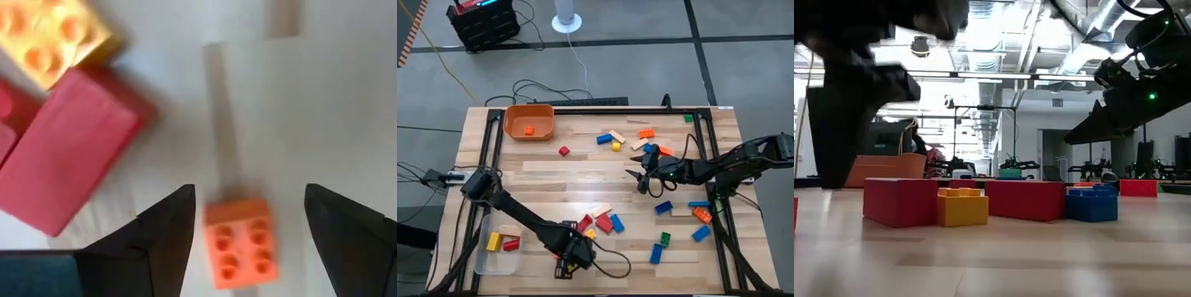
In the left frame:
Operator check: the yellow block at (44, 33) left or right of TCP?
Left, as far as I can tell.
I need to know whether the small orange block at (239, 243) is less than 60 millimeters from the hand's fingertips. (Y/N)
Y
